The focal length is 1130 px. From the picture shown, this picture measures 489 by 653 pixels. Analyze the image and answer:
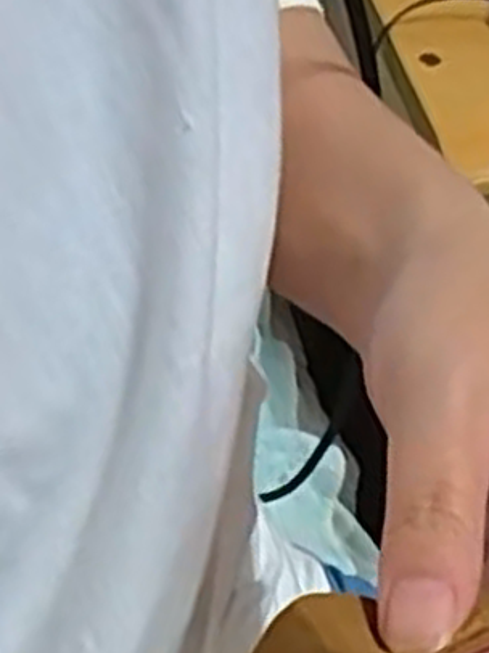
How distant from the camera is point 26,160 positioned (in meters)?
0.24

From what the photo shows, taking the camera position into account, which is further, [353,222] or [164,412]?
[353,222]

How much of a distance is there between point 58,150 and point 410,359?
84mm

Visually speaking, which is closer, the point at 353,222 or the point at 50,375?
the point at 50,375

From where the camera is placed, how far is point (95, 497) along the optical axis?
27.7cm

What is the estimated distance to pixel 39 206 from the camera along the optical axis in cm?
24.2

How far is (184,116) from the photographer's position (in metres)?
0.24

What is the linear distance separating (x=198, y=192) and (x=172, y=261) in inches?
0.63

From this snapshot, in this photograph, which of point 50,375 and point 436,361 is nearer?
point 436,361

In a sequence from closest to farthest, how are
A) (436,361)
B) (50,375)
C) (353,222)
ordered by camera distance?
(436,361)
(50,375)
(353,222)

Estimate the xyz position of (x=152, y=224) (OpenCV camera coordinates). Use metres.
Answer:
(-0.020, -0.022, 0.254)

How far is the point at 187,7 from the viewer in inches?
9.50

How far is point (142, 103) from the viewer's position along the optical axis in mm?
247

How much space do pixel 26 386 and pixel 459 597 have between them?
10.4 centimetres

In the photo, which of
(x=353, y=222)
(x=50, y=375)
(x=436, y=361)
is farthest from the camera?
(x=353, y=222)

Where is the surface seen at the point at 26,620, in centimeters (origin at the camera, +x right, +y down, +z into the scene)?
(-5.5, 7.4, 28.4)

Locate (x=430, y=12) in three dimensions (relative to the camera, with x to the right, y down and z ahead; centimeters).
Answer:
(11.7, -19.6, 72.1)

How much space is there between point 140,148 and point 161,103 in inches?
0.44

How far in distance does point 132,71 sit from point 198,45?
0.59 inches

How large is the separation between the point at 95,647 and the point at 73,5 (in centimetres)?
14.1

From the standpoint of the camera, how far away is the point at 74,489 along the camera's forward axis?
10.88 inches

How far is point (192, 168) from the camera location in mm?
247

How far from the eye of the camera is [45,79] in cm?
23.6
